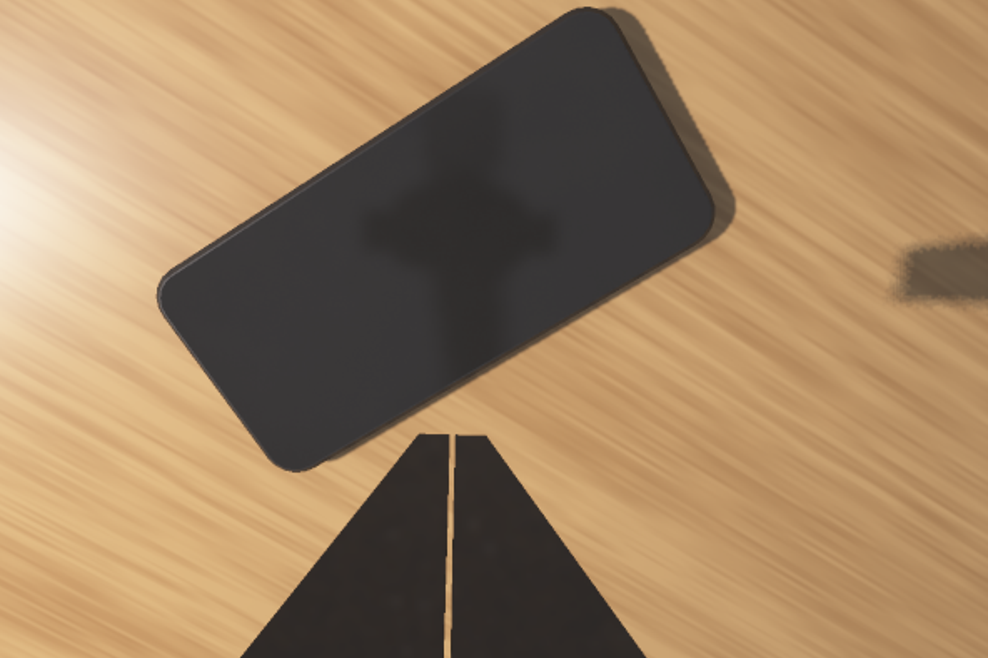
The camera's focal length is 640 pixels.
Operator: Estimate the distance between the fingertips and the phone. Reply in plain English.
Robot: From the fingertips, the distance to the phone comes to 9.5 cm.
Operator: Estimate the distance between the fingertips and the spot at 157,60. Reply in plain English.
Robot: From the fingertips, the distance to the spot at 157,60 comes to 14.8 cm.
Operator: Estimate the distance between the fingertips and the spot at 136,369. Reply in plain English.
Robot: From the fingertips, the distance to the spot at 136,369 comes to 14.3 cm.
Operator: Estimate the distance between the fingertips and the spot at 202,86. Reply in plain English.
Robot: From the fingertips, the distance to the spot at 202,86 comes to 13.8 cm.
